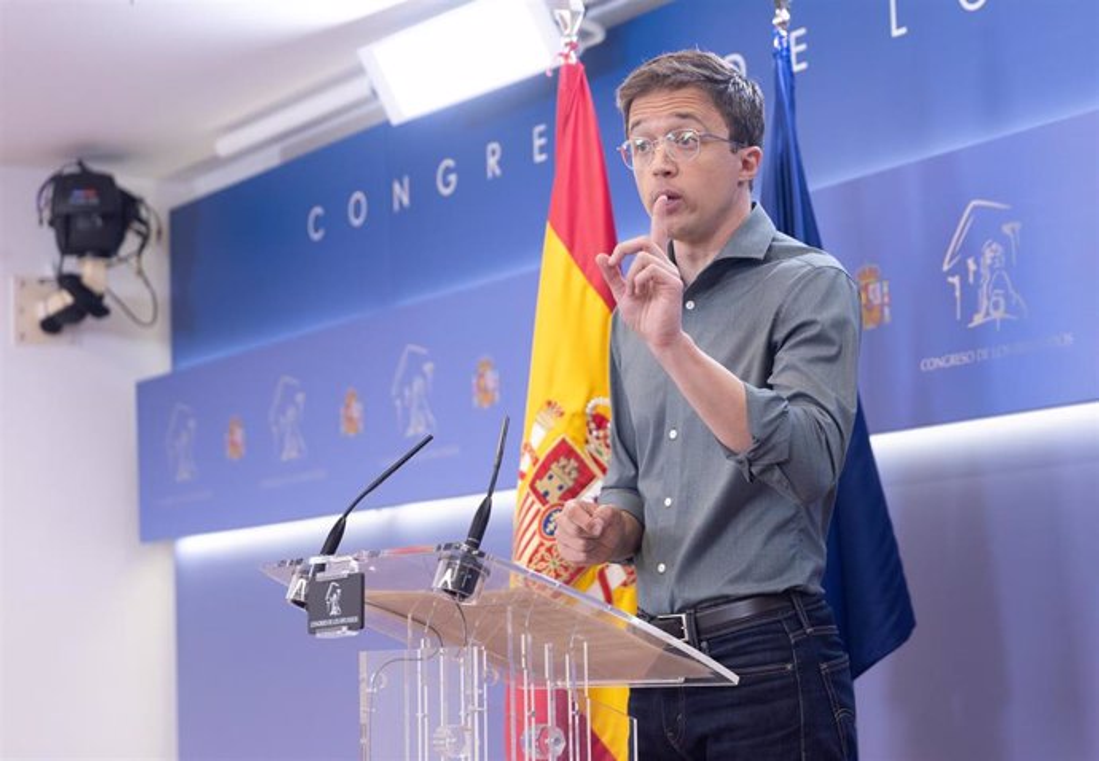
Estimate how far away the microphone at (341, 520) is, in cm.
453.1
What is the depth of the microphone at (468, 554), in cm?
438.0
